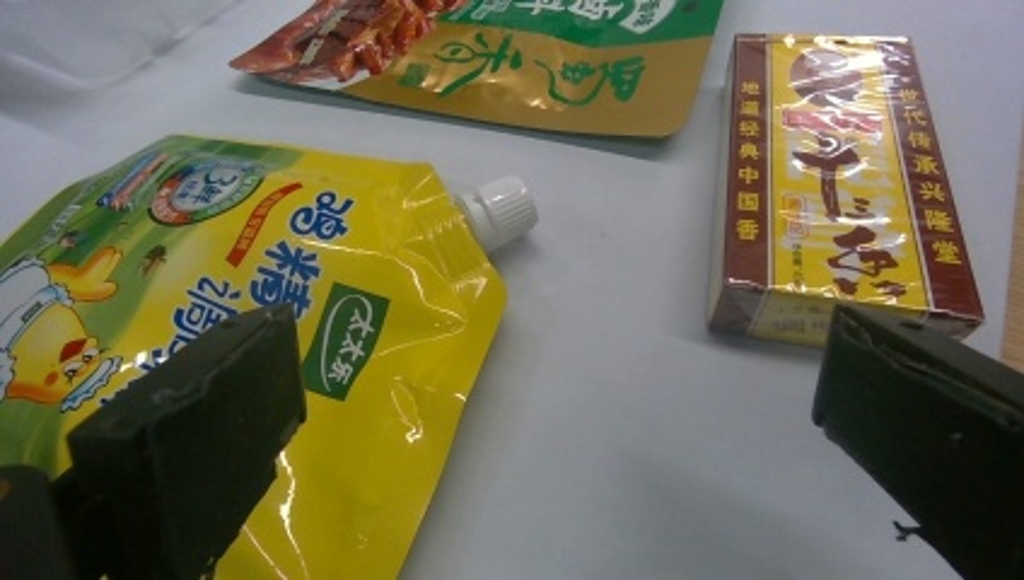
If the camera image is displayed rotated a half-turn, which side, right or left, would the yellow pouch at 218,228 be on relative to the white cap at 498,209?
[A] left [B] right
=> B
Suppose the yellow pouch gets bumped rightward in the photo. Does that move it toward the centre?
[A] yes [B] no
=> A
